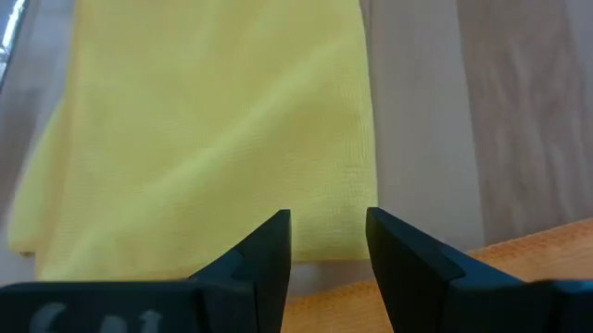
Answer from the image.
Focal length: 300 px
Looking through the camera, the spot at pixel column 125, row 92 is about 18.0 cm away.
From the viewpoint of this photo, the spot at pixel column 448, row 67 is 14.2 cm away.
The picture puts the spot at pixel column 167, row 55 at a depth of 18.2 cm.
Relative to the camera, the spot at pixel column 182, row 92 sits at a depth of 17.2 cm.
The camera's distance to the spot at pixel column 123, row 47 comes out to 19.2 cm.
